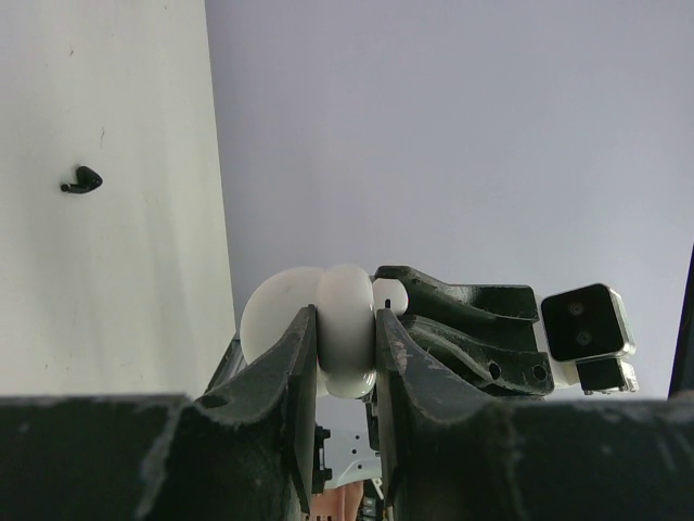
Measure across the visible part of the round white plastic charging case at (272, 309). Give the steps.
Actual size ≈ 3.7 cm
Edges: (241, 341), (314, 268)
Apparent size = √((314 - 241)² + (341 - 268)²) = 103 px
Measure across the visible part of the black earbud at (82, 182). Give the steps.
Actual size ≈ 2.2 cm
Edges: (72, 194), (93, 171)
Apparent size = √((93 - 72)² + (194 - 171)²) = 31 px
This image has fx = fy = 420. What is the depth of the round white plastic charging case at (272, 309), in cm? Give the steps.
Depth = focal length · actual size / apparent size = 420 · 3.7 / 103 = 15.1 cm
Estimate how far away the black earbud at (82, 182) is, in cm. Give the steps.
Depth = focal length · actual size / apparent size = 420 · 2.2 / 31 = 29.8 cm
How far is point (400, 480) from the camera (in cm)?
9.1
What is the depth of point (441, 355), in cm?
18.4
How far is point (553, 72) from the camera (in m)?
0.741
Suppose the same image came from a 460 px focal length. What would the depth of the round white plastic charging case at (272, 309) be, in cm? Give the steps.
Depth = focal length · actual size / apparent size = 460 · 3.7 / 103 = 16.5 cm
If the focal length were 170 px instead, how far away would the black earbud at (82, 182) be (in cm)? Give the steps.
Depth = focal length · actual size / apparent size = 170 · 2.2 / 31 = 12.1 cm
